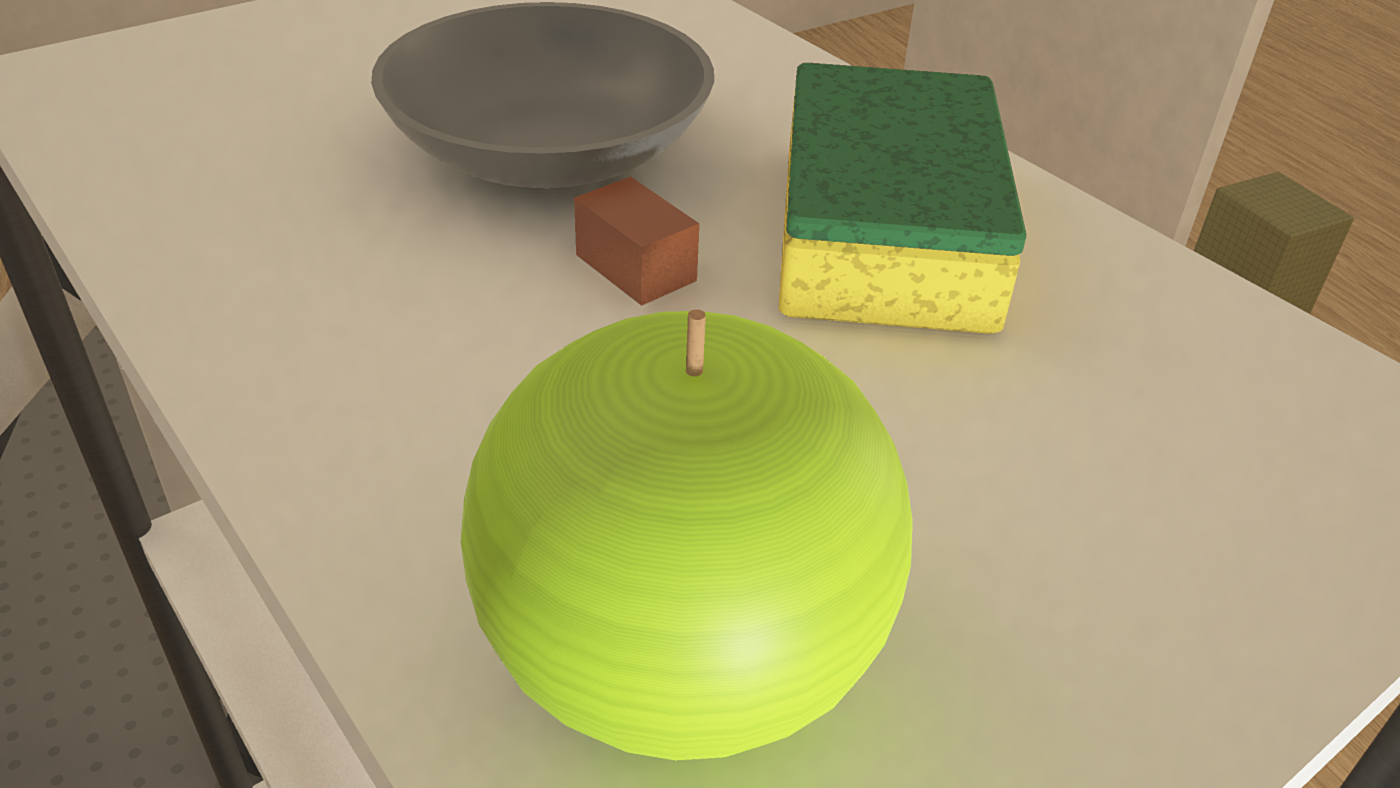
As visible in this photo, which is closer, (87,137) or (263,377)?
(263,377)

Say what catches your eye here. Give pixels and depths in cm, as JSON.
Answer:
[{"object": "bowl", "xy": [543, 91], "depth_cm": 37.1}, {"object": "sponge", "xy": [899, 201], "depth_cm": 28.1}]

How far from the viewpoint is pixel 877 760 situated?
19.9 centimetres

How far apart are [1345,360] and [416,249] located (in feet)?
0.772

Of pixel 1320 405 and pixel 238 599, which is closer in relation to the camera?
pixel 1320 405

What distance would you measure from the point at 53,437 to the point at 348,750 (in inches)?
36.76

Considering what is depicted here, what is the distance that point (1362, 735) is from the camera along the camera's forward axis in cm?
185.2

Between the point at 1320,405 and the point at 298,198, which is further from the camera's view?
the point at 298,198

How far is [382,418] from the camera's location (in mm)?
260

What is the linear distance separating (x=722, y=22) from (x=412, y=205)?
6.22 inches

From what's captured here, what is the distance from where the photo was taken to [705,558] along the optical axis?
0.157 metres

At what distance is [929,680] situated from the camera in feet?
0.696

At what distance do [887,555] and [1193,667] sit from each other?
0.082 metres

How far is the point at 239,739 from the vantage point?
0.909m

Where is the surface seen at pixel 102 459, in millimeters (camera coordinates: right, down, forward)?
(-245, 27, 484)

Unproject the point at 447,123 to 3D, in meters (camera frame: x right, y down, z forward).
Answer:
(-0.075, -0.080, 0.351)

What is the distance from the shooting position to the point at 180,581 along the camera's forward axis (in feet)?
1.635

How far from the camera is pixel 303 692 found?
45.9 cm
